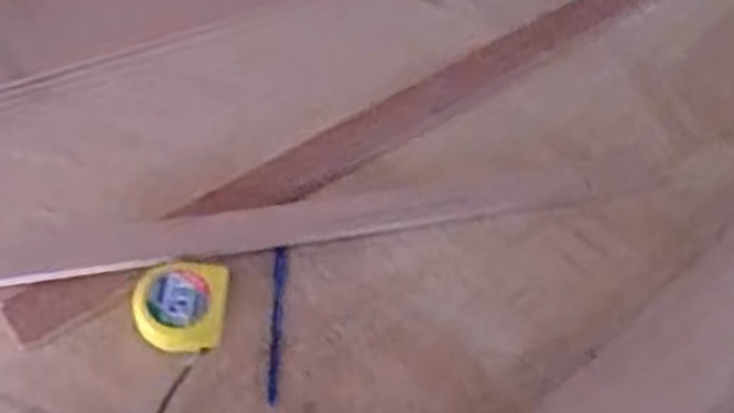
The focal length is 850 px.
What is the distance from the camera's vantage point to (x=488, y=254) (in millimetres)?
705

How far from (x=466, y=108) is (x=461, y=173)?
0.072 meters

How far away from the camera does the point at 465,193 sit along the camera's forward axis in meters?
0.730

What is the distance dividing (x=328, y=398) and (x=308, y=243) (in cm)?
12.7

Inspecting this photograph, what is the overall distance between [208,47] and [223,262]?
220 millimetres

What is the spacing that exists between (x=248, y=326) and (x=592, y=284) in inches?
10.89

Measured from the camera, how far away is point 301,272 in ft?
2.253

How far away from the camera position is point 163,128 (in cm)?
75.6

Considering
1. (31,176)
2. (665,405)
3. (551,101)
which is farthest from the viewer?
(551,101)

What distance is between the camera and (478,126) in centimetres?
76.9

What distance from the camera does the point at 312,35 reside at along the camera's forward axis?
801 mm

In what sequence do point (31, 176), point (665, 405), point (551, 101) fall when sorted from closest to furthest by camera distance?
point (665, 405) → point (31, 176) → point (551, 101)

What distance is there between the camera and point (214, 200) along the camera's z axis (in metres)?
0.703

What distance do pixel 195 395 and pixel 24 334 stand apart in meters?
0.136

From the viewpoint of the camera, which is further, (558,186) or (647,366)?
(558,186)

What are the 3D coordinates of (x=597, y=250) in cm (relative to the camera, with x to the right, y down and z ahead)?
(19.3, 3.7, 70.6)

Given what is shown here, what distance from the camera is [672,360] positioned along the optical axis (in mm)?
637

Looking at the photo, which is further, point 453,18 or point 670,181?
point 453,18

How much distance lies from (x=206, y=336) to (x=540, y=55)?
1.371ft

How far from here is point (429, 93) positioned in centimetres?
77.7

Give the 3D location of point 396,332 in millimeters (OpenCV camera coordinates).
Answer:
(23, 99, 674)

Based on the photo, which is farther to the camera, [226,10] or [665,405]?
[226,10]

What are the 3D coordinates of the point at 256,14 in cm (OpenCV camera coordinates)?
(-10.5, -18.2, 81.3)
